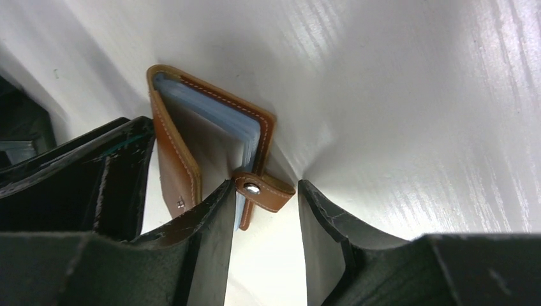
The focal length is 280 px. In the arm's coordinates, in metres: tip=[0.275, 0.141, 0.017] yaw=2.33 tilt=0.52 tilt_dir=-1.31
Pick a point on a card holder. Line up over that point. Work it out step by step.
Card holder: at (181, 94)
Spot straight below the gripper: (266, 184)
Offset right in the image ~ -0.047 m
Offset up in the image ~ 0.043 m
Image right, in the arm's axes = (cos(yaw), sin(yaw)) = (cos(2.33), sin(2.33)) = (-0.688, 0.725)
Image up, in the arm's axes = (-sin(yaw), cos(yaw)) = (-0.725, -0.688)
Move = offset right * image right + offset up * image up = -0.047 * (-0.688, 0.725) + 0.043 * (-0.725, -0.688) = (0.001, -0.064) m
Goal = tip + move = (0.275, 0.141) + (0.001, -0.064) = (0.276, 0.077) m
Distance to move = sqrt(0.001**2 + (-0.064)**2) = 0.064 m
Lined up before the move (within 0.02 m)? 0.064 >= 0.02, so no
